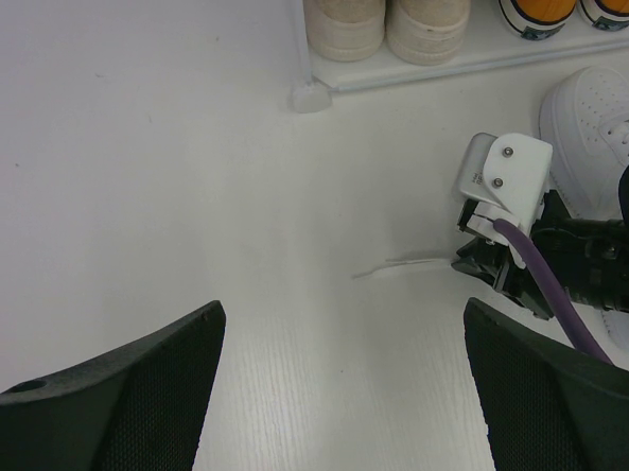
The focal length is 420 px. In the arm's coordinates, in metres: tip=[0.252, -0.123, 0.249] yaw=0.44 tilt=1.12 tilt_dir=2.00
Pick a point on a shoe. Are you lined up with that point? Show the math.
Shoe: pixel (425, 29)
Spot straight below the gripper: (338, 340)
Error right in the picture ≈ 0.081 m
Error up in the picture ≈ 0.280 m
Picture right, in the arm's axes = (cos(yaw), sin(yaw)) = (cos(0.44), sin(0.44)) = (0.905, 0.426)
Picture up, in the arm's axes = (-sin(yaw), cos(yaw)) = (-0.426, 0.905)
Move = error right · picture right + error up · picture up = 0.081 · (0.905, 0.426) + 0.280 · (-0.426, 0.905) = (-0.046, 0.288) m
New position = tip + move = (0.252, -0.123) + (-0.046, 0.288) = (0.206, 0.165) m
Length of the move = √((-0.046)² + 0.288²) = 0.292 m
Lined up (within 0.02 m)? 0.292 ≥ 0.02, so no
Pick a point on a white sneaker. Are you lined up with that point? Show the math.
White sneaker: pixel (597, 124)
Spot straight below the gripper: (338, 340)
Error right in the picture ≈ 0.228 m
Error up in the picture ≈ 0.181 m
Picture right, in the arm's axes = (cos(yaw), sin(yaw)) = (cos(0.44), sin(0.44)) = (0.905, 0.426)
Picture up, in the arm's axes = (-sin(yaw), cos(yaw)) = (-0.426, 0.905)
Move = error right · picture right + error up · picture up = 0.228 · (0.905, 0.426) + 0.181 · (-0.426, 0.905) = (0.129, 0.261) m
New position = tip + move = (0.252, -0.123) + (0.129, 0.261) = (0.381, 0.138) m
Length of the move = √(0.129² + 0.261²) = 0.291 m
Lined up (within 0.02 m)? 0.291 ≥ 0.02, so no
